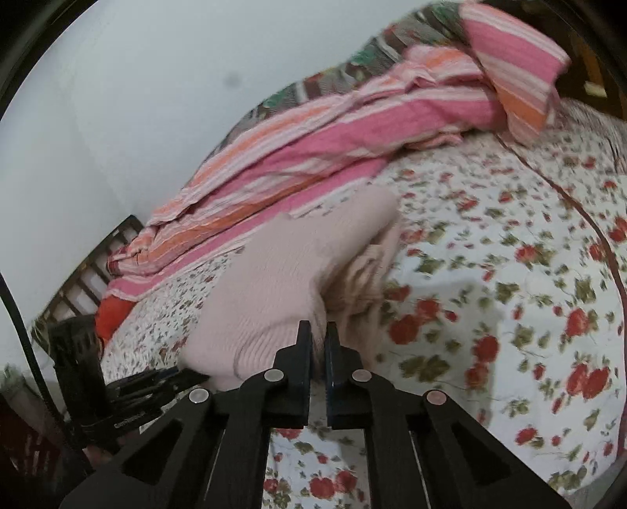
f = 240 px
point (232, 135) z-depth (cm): 61.2
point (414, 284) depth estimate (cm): 18.3
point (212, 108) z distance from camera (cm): 69.4
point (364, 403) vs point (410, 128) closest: point (364, 403)
